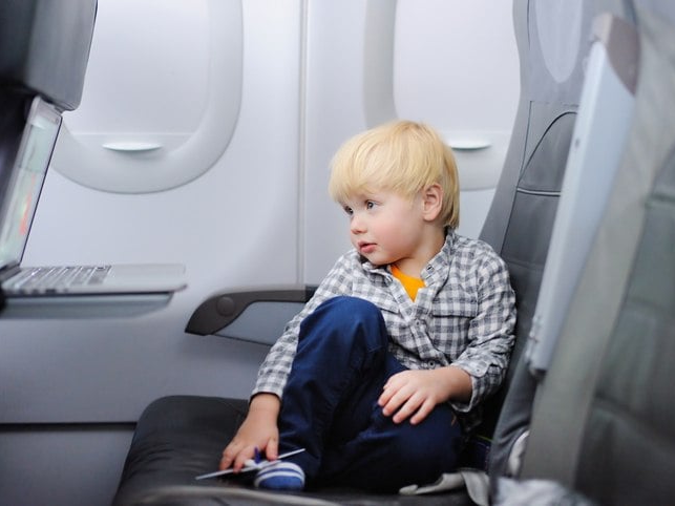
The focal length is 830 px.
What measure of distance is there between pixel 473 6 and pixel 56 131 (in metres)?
0.97

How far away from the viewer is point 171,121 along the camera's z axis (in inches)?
71.9

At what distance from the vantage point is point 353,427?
1.28 m

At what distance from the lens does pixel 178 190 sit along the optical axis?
1.86 metres

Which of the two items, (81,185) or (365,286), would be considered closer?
(365,286)

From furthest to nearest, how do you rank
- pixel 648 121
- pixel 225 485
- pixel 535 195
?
pixel 535 195
pixel 225 485
pixel 648 121

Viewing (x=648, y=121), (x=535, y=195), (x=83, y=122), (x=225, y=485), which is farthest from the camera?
(x=83, y=122)

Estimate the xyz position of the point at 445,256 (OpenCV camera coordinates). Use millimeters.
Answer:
(197, 7, 1513)

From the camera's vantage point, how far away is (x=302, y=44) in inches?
72.2

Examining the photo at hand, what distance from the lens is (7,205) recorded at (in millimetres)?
1205

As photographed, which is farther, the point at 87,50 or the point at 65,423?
the point at 65,423

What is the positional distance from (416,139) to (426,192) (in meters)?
0.10

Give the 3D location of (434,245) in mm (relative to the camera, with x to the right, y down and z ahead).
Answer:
(181, -15, 1552)

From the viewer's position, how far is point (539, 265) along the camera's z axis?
1380 millimetres

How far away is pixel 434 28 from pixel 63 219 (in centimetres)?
93

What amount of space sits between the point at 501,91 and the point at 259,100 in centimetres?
55

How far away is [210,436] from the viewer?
1465mm

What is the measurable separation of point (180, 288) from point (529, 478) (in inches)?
19.5

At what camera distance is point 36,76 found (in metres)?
1.16

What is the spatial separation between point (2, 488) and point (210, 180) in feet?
2.77

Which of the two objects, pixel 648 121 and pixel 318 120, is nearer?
pixel 648 121

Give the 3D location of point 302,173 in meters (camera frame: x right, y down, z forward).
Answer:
(-0.08, -0.18, 1.88)

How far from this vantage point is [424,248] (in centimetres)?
155
